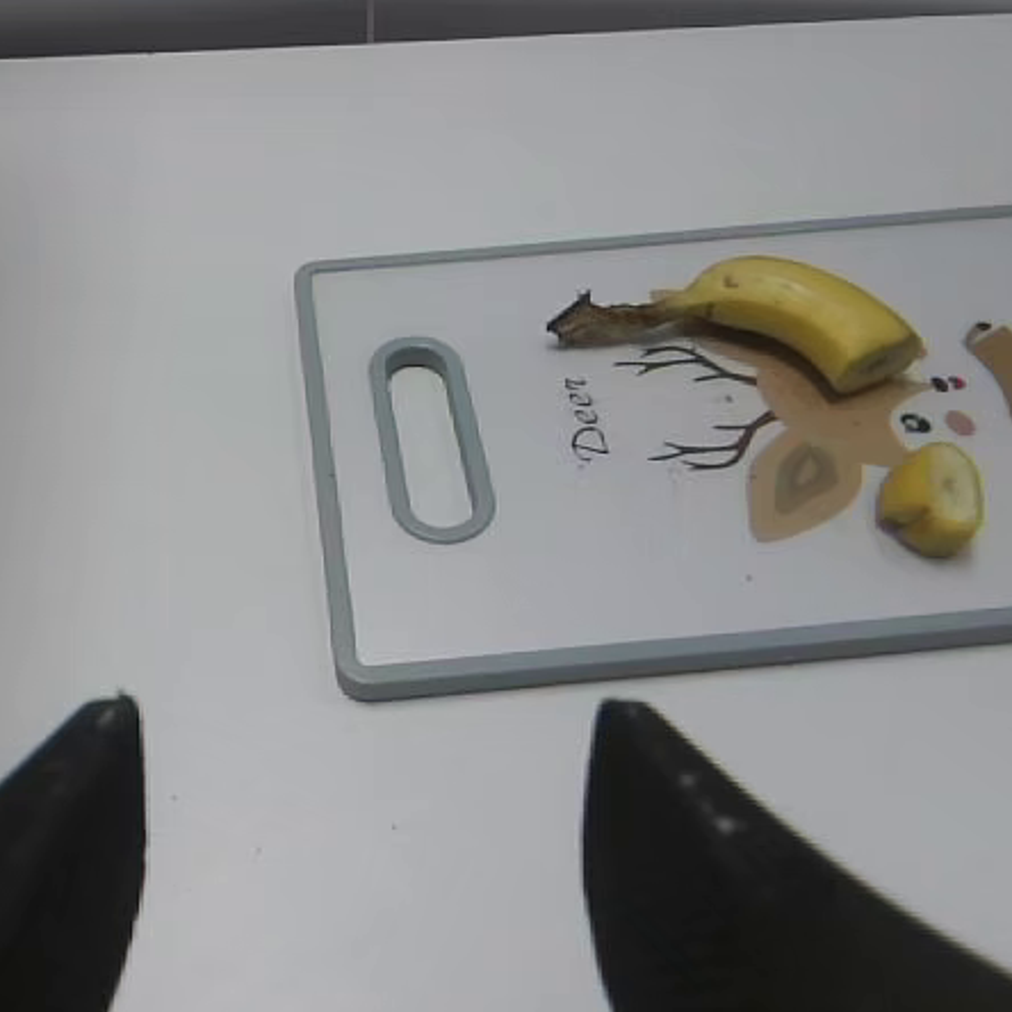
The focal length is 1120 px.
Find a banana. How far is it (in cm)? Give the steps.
Pixel: (933, 502)
Edges: (900, 536), (972, 464)
Size in pixels = sqrt((972 - 900)**2 + (536 - 464)**2) = 102 px
Actual size ~ 3.6 cm
Distance from the camera = focal length * actual size / size in pixels = 1120 * 3.6 / 102 = 39.5 cm
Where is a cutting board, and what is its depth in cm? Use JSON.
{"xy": [664, 513], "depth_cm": 42.3}
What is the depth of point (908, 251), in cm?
51.9
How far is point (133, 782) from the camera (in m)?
0.114
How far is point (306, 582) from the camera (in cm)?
41.2
